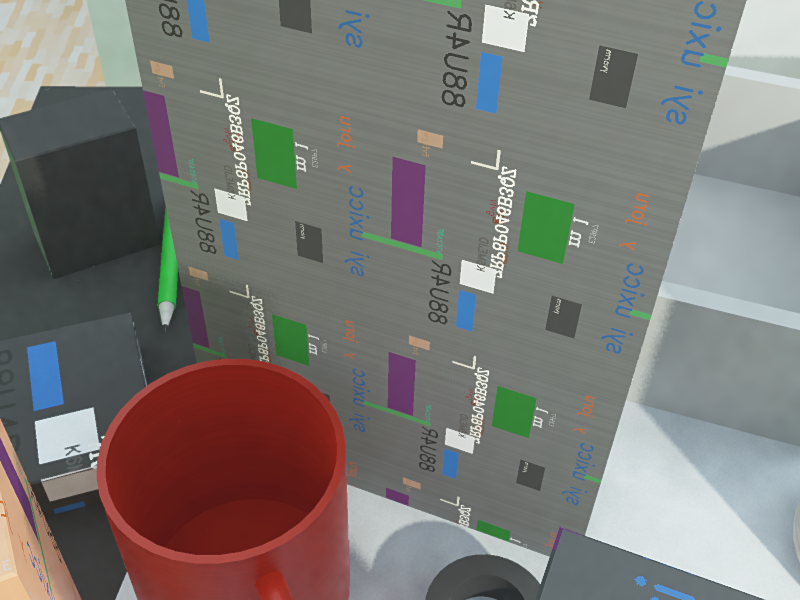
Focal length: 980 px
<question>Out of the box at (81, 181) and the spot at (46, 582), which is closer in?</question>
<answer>the spot at (46, 582)</answer>
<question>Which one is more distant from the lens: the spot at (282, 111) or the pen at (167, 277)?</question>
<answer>the pen at (167, 277)</answer>
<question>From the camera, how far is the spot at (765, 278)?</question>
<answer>547 mm</answer>
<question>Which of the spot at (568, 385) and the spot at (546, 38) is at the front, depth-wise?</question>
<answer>the spot at (546, 38)</answer>
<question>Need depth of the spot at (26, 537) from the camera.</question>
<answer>254 mm</answer>
